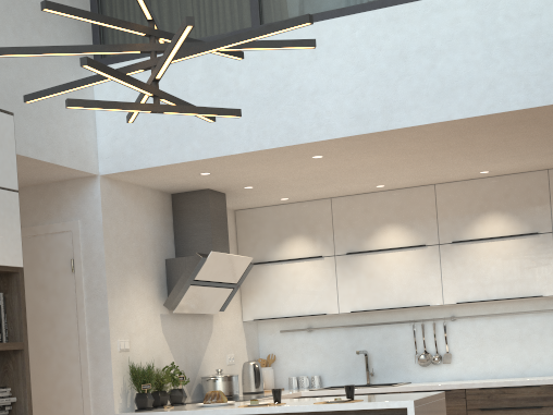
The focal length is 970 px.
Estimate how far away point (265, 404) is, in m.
6.062
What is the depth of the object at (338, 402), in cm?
583.6
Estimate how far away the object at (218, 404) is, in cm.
638.0
